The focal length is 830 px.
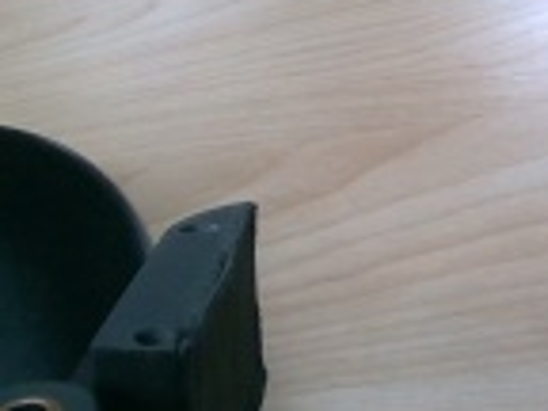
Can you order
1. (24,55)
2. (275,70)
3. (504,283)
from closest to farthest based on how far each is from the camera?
(504,283), (275,70), (24,55)

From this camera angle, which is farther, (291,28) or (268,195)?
(291,28)

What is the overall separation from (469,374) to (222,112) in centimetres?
13.2

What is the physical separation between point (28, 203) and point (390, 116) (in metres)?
0.107

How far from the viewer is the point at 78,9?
0.360 meters

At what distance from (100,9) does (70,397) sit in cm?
30.0

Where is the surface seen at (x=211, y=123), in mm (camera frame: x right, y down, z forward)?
(-20, -27, 279)

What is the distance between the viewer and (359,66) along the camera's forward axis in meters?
0.273

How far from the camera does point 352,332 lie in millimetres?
206

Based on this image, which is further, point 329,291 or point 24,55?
point 24,55

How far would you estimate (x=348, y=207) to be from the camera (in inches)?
9.21

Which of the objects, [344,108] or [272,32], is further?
[272,32]

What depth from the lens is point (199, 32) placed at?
0.318 metres

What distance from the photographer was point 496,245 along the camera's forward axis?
0.208 m

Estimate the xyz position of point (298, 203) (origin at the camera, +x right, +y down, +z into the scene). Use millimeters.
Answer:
(8, -1, 242)

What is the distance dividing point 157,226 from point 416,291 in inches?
3.42

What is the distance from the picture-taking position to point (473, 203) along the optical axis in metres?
0.219

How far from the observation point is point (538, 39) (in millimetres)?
251

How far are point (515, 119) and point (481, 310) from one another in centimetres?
6.5

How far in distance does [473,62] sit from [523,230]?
7.0cm

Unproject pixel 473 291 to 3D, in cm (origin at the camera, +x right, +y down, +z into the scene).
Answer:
(5.0, 2.1, 20.2)

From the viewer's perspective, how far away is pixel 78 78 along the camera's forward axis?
324 millimetres

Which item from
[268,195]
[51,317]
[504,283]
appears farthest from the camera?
[268,195]
